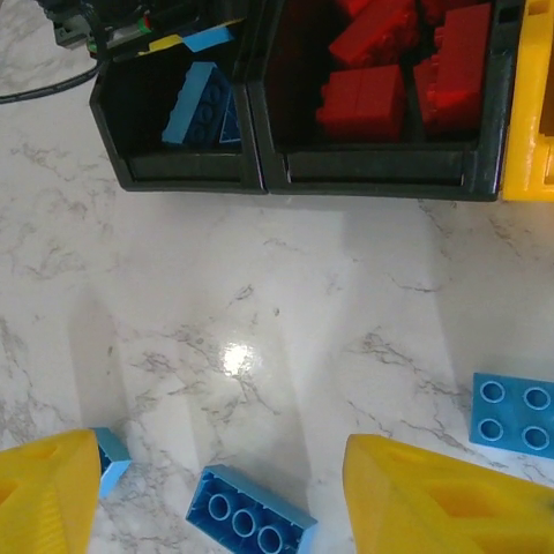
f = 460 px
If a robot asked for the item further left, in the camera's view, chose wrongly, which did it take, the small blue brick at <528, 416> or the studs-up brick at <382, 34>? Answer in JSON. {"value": "the small blue brick"}
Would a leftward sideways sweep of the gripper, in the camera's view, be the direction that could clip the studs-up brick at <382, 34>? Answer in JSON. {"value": "no"}
